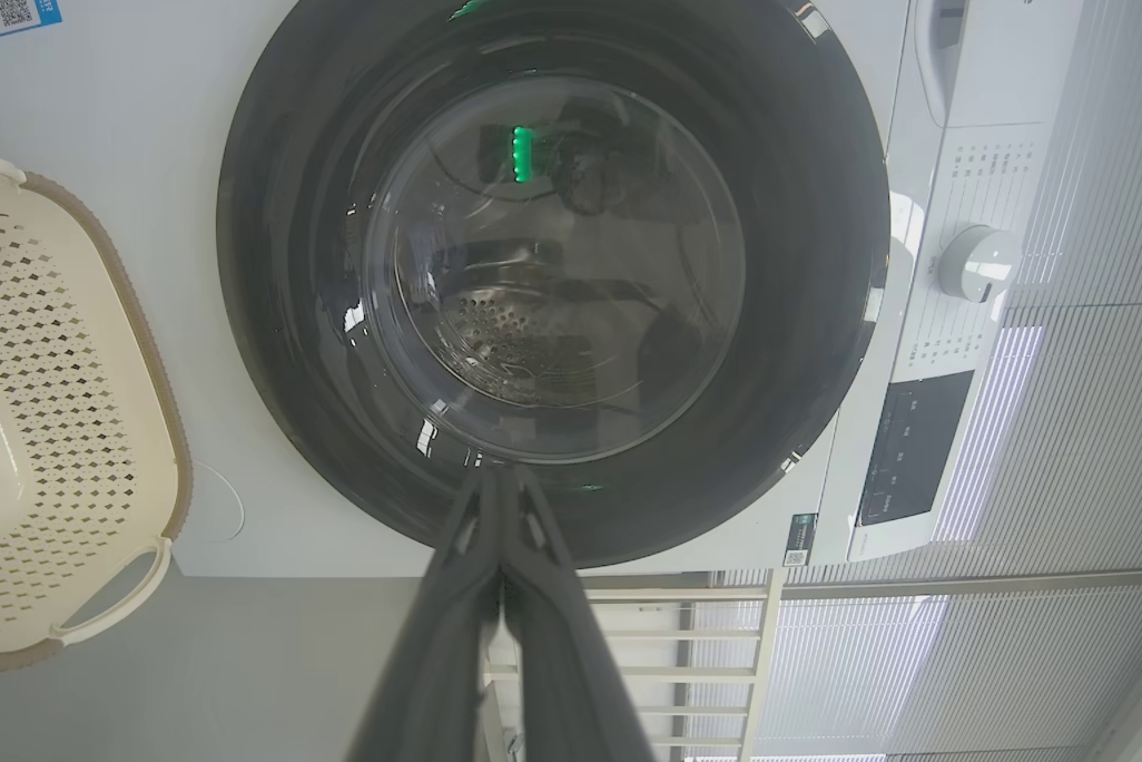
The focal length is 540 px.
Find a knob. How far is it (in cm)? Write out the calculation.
Location: (977, 262)
Edge pixels: (962, 296), (993, 228)
Size in pixels = sqrt((993 - 962)^2 + (296 - 228)^2) = 75 px
Physical size ≈ 4.9 cm
Distance from the camera = focal length * physical size / size in pixels = 540 * 4.9 / 75 = 35.3 cm
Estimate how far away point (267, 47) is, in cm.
31.9
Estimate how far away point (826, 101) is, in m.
0.31
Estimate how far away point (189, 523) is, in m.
0.53
